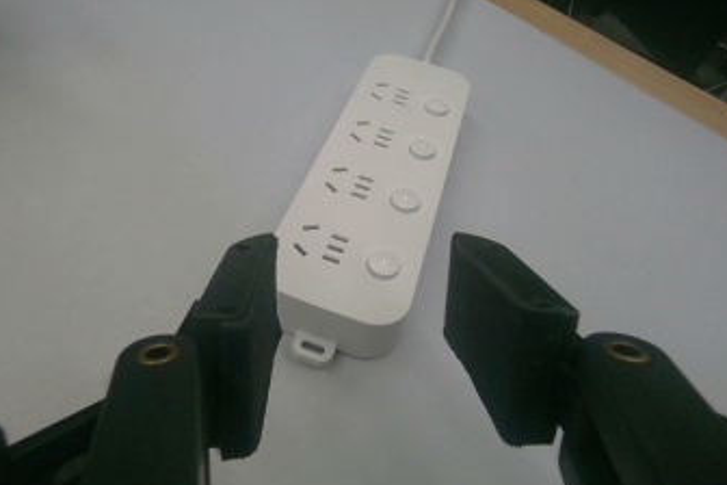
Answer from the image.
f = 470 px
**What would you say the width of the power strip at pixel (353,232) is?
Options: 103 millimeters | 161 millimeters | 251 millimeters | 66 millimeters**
66 millimeters

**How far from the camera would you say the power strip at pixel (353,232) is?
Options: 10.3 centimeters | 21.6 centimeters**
21.6 centimeters

